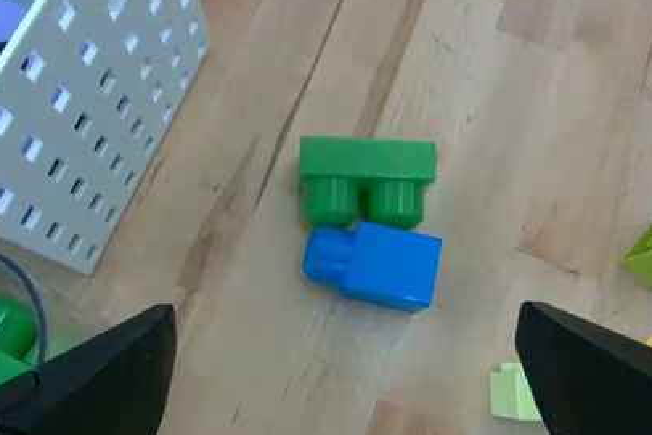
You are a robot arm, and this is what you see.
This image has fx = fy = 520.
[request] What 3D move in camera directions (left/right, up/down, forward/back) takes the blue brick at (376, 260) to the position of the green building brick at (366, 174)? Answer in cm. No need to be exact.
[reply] 0 to the left, 4 up, 1 forward
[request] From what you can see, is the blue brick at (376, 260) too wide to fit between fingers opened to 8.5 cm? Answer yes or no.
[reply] No
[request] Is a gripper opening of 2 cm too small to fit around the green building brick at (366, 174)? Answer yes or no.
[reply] Yes
